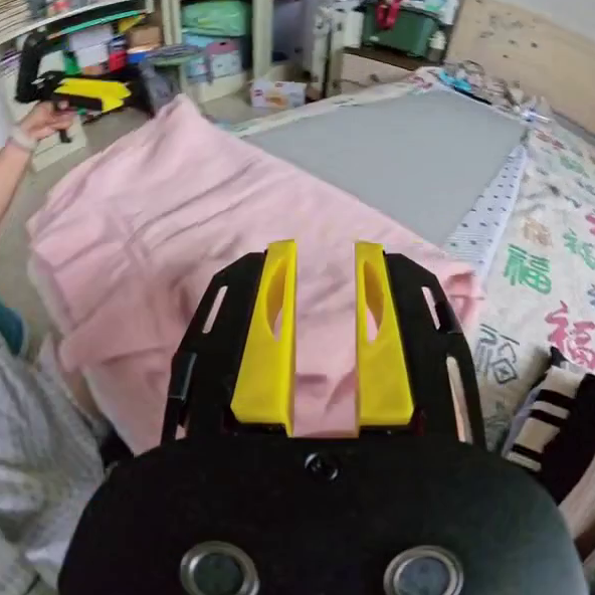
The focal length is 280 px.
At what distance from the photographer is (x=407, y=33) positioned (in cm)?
130.7

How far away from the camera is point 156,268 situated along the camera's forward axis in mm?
351

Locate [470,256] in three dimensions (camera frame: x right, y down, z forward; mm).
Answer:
(292, -61, 418)

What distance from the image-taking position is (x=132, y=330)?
30.8cm

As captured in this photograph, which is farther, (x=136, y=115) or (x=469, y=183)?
(x=136, y=115)

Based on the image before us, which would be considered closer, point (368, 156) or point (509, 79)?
point (368, 156)

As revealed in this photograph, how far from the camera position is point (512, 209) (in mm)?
508

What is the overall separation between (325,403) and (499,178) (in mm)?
717

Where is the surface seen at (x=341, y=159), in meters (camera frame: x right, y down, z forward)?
(0.089, -0.287, 0.540)

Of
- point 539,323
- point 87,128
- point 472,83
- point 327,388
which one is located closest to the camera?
point 327,388

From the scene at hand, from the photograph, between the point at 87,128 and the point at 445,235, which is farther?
the point at 87,128

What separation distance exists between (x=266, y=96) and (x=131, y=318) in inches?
87.69

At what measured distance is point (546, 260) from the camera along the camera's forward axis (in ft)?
1.395

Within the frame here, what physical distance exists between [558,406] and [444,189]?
0.468 meters

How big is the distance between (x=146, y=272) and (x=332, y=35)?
7.387 ft

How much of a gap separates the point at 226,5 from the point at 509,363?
280.8 cm

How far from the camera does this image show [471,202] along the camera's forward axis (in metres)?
0.504

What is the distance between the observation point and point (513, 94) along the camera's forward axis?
1035 millimetres

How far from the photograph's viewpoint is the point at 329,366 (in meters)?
0.278

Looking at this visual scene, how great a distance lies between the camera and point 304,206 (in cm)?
43.8

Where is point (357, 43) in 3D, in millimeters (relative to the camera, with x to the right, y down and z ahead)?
(420, -1917, 1564)

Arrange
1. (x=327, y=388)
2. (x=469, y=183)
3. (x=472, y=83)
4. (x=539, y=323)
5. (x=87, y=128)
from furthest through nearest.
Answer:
(x=87, y=128)
(x=472, y=83)
(x=469, y=183)
(x=539, y=323)
(x=327, y=388)

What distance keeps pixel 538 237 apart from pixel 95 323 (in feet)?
2.621
